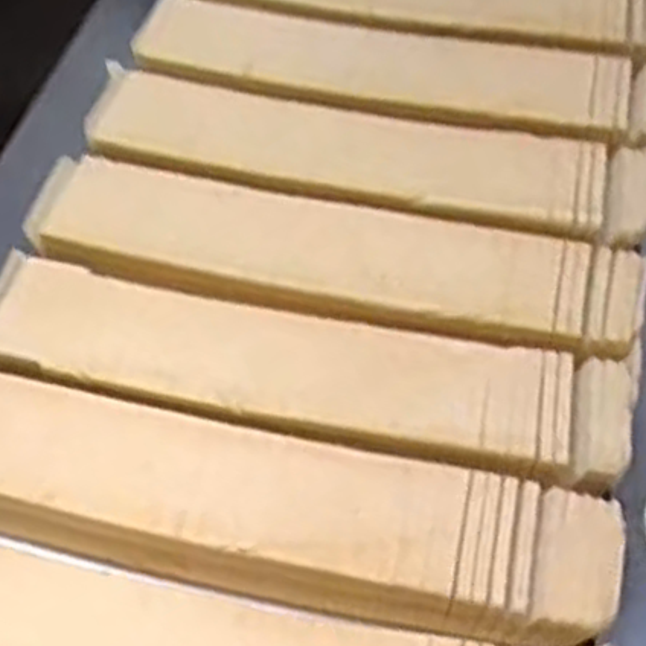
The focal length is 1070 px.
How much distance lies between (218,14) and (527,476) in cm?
40.3

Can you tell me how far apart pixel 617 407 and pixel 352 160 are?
0.793ft

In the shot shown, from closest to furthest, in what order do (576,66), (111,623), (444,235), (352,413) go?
(111,623)
(352,413)
(444,235)
(576,66)

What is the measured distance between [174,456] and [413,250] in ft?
0.646

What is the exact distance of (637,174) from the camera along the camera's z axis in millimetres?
698

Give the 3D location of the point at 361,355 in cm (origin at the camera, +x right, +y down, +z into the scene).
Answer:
(2.2, 1.9, 61.5)

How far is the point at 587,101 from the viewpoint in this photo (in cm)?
73.4

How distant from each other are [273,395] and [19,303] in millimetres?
168

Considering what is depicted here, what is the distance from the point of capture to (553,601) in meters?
0.542

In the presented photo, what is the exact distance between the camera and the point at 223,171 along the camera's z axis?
704 mm

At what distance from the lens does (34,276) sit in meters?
0.654

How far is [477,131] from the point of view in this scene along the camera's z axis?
73.1 centimetres

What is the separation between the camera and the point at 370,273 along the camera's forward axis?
2.152 feet

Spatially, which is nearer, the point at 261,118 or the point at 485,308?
the point at 485,308

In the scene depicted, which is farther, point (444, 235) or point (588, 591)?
point (444, 235)

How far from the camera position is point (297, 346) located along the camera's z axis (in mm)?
622

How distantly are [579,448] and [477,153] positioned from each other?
225 mm

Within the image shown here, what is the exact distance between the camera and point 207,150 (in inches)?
28.06

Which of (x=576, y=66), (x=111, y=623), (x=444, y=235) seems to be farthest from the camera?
(x=576, y=66)

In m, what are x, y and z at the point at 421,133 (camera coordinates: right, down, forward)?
(0.066, -0.127, 0.728)

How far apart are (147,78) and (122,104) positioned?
2.5 centimetres

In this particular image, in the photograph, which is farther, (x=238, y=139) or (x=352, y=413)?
(x=238, y=139)

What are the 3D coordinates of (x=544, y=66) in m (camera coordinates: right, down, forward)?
(0.150, -0.174, 0.740)
